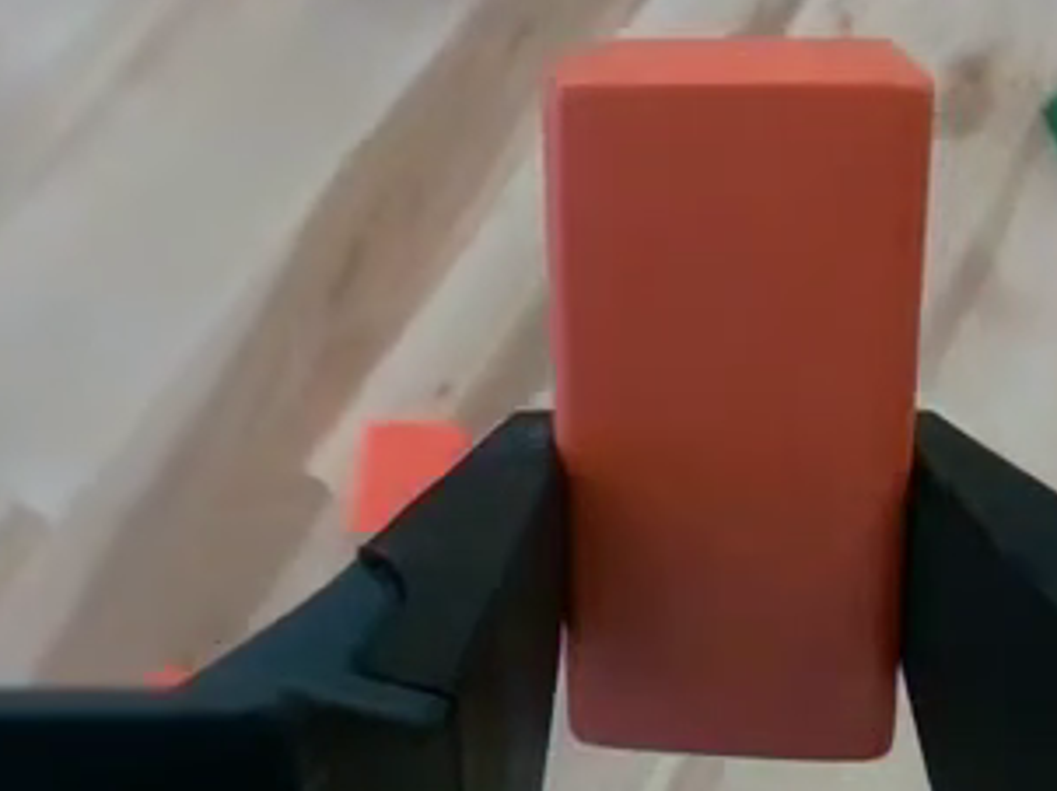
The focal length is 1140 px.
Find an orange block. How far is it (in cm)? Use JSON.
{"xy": [740, 145], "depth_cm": 8.6}
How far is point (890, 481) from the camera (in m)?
0.092
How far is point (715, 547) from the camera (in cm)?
9.5
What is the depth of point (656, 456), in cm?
9.4
